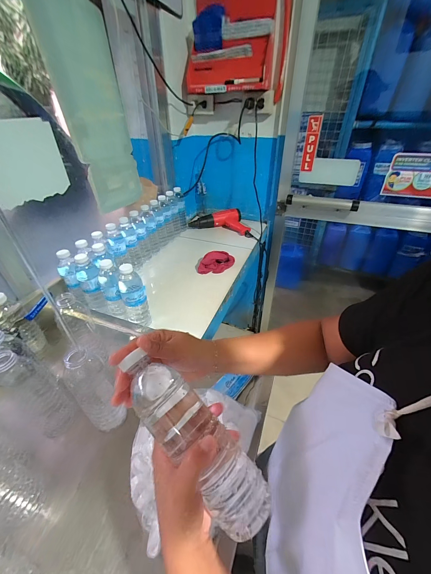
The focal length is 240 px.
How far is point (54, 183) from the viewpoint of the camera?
2.112 ft

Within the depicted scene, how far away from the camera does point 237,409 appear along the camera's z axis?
1.461 ft

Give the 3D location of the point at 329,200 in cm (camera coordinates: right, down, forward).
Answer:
(48.3, -36.5, 102.4)

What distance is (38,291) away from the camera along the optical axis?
2.071 ft

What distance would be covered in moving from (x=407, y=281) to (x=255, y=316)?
1463 millimetres

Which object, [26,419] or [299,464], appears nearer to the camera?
[299,464]

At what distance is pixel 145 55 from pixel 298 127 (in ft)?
4.95

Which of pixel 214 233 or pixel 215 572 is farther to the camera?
pixel 214 233

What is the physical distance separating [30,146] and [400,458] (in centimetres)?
83.5

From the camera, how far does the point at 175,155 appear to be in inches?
42.79

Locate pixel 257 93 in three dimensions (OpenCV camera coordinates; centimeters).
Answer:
(15.8, -72.0, 90.0)

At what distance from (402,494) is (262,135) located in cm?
118.9

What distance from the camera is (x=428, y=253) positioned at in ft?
5.93

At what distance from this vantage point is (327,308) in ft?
6.89

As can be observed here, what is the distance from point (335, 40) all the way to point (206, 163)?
1.13 m

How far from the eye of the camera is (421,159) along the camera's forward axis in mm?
897

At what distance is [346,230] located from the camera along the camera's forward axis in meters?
1.93

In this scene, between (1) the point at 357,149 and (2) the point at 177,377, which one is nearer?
(2) the point at 177,377

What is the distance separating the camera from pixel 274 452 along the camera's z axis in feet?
1.26

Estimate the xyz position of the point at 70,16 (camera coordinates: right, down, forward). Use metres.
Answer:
(-0.377, -0.702, 0.627)

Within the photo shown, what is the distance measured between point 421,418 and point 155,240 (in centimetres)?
98.5

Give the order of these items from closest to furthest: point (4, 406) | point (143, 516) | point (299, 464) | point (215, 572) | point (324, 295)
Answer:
point (215, 572) → point (299, 464) → point (143, 516) → point (4, 406) → point (324, 295)

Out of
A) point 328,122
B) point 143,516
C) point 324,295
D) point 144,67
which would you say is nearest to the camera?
point 143,516
